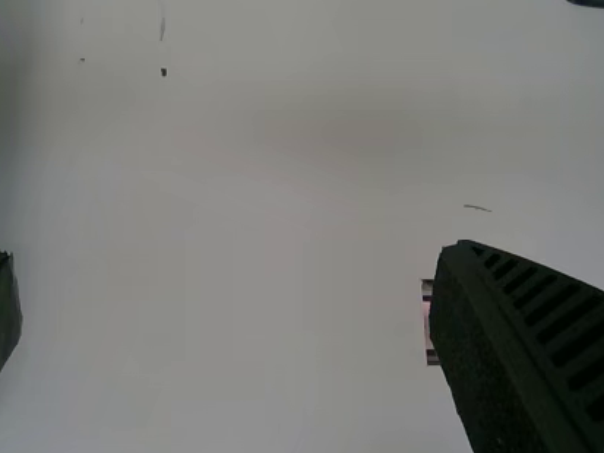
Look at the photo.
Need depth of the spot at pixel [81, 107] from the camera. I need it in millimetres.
391 millimetres
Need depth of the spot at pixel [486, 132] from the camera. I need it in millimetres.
466 millimetres
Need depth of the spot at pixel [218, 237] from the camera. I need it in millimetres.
394 millimetres
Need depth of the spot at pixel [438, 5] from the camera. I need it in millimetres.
484 millimetres
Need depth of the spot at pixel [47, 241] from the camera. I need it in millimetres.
366 millimetres
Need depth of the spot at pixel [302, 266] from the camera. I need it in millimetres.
403 millimetres
